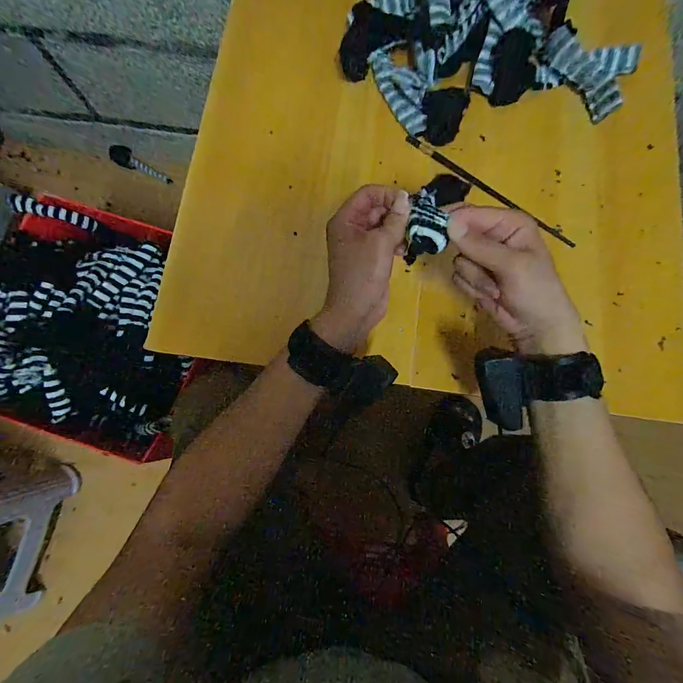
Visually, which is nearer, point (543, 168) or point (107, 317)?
point (543, 168)

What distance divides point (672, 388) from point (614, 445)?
0.166m

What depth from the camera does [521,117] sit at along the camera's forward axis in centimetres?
45.7

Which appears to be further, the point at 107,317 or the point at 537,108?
the point at 107,317

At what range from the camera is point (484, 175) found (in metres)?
0.437

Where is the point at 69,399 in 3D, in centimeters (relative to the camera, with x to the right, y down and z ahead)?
(-39.9, 8.5, 52.0)

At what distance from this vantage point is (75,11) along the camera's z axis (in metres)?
0.693

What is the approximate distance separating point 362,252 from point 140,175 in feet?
3.853

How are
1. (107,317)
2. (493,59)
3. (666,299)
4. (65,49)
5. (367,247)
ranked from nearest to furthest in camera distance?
(367,247), (666,299), (493,59), (107,317), (65,49)

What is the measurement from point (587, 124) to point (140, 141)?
3.583ft

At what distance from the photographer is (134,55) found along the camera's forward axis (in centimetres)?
75.1

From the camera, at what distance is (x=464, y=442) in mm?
332

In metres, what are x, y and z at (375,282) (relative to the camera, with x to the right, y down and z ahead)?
(0.028, -0.049, 0.290)

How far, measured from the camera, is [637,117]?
1.504ft

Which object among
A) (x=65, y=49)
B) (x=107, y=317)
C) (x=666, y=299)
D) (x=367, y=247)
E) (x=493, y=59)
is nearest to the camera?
(x=367, y=247)

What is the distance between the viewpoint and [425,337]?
1.280ft

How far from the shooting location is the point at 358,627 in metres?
0.295

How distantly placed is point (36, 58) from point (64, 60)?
0.331 feet

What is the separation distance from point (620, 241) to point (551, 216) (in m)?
0.083

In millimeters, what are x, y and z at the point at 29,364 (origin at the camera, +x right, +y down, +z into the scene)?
(-430, 32, 488)

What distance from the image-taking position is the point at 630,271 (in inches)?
16.19

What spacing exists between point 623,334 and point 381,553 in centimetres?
34.8

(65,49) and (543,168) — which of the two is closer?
(543,168)
